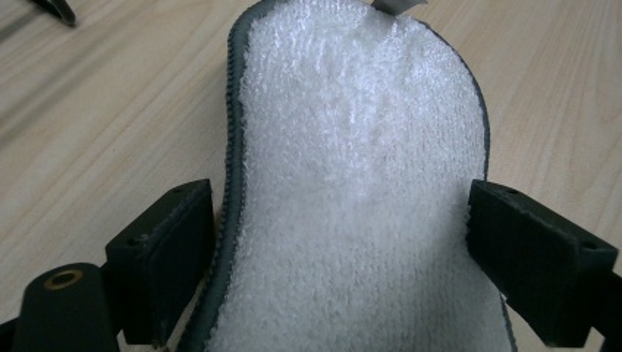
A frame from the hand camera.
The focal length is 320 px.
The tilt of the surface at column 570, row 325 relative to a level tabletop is 37°.
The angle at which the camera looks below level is 69°.
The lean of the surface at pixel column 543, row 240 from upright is 0°.
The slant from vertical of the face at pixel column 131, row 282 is 57°.
